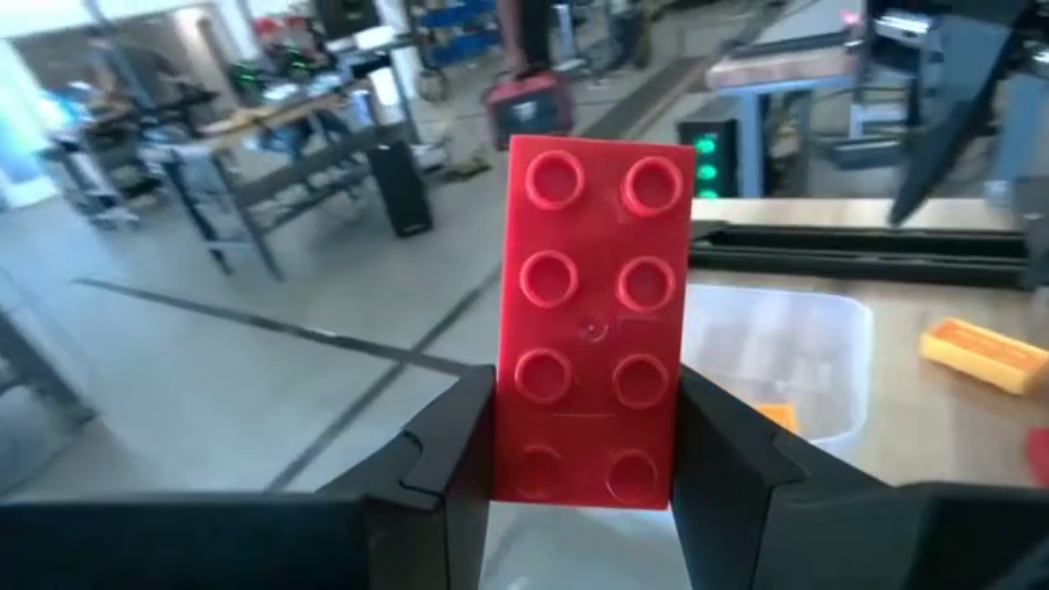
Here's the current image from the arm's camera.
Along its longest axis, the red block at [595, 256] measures 62 mm.
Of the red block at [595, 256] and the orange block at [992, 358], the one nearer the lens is the red block.
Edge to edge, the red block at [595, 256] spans 30 mm.
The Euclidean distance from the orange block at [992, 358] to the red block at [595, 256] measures 414 mm.
